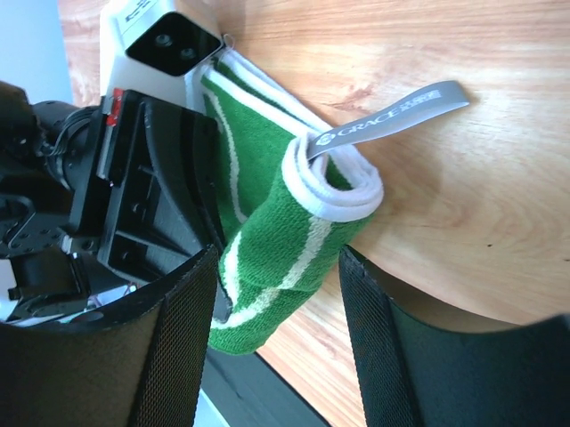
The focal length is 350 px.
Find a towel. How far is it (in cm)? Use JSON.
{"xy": [291, 209], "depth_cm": 13.3}
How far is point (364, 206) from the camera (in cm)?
13.4
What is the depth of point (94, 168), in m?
0.188
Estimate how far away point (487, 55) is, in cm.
11.5
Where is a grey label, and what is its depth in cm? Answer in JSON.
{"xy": [440, 98], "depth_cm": 12.0}
